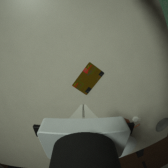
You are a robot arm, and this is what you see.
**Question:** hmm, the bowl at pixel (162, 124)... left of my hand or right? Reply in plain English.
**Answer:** Easy: right.

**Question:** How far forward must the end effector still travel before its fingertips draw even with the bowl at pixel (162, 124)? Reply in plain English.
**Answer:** 12.4 cm or so.

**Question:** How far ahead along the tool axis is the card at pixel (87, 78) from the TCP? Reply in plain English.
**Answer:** Approx. 12.9 cm.

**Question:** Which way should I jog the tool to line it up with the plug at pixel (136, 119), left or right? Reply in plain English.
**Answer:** I'm going with right.

